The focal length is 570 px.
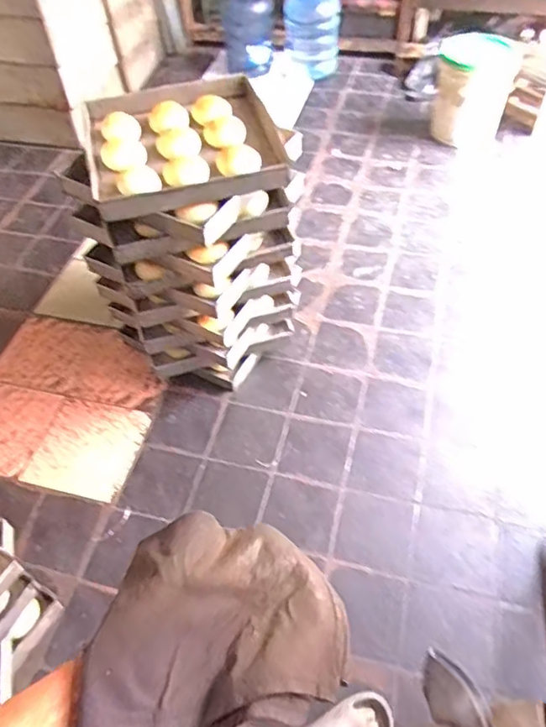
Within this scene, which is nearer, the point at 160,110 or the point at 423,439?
the point at 160,110

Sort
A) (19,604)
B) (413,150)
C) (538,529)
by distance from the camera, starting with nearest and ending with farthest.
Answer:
(19,604) → (538,529) → (413,150)

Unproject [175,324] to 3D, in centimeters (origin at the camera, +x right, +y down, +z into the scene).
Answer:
(-27.9, -11.2, 162.5)

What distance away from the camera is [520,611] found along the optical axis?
4.399 feet

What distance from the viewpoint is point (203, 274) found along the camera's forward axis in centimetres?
146.9

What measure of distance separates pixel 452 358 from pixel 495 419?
0.815ft

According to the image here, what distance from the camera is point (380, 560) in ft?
4.818

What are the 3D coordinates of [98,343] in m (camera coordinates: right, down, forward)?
(-0.601, -0.068, 1.951)

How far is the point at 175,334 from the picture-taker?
1653 millimetres

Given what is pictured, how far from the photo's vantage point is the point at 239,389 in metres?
1.783

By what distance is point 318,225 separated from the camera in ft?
7.527

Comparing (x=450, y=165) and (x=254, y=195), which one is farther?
(x=450, y=165)

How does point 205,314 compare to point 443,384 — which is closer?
point 205,314

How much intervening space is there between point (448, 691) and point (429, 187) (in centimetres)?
220.2

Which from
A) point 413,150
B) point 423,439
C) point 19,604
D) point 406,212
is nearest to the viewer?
point 19,604

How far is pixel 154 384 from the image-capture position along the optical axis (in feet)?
5.963

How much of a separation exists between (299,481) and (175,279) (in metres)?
0.650

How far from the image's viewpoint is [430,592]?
1.409 meters

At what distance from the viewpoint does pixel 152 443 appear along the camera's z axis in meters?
1.698

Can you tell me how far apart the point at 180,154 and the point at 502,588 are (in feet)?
4.415

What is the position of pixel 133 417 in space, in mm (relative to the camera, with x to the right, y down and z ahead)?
(-434, 169, 1765)

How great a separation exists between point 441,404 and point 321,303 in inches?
21.94

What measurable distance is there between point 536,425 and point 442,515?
48.2cm
